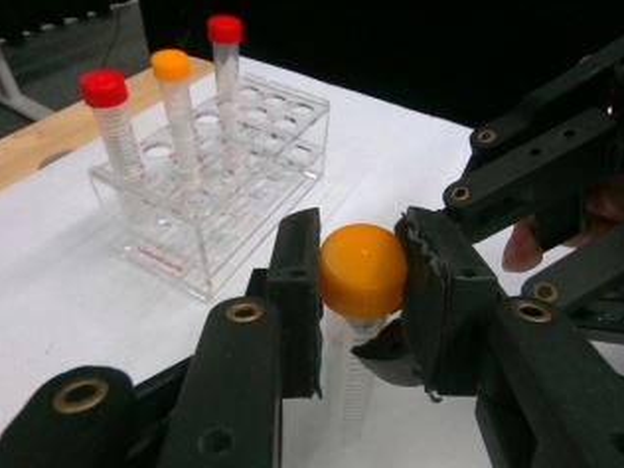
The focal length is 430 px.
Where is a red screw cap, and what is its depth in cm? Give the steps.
Pixel: (101, 81)
Opposite edges: (83, 94), (123, 83)
Size in pixels = √((123 - 83)² + (94 - 83)²) = 41 px
Real size ≈ 1.9 cm
Depth = focal length · real size / size in pixels = 430 · 1.9 / 41 = 19.9 cm
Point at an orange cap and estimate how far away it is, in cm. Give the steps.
Pixel: (364, 259)
Opposite edges: (363, 224), (363, 318)
Size in pixels = 318 - 224 = 94 px
Real size ≈ 2.0 cm
Depth = focal length · real size / size in pixels = 430 · 2.0 / 94 = 9.1 cm
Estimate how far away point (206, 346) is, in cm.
6.2
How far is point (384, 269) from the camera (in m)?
0.086
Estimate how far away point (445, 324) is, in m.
0.075
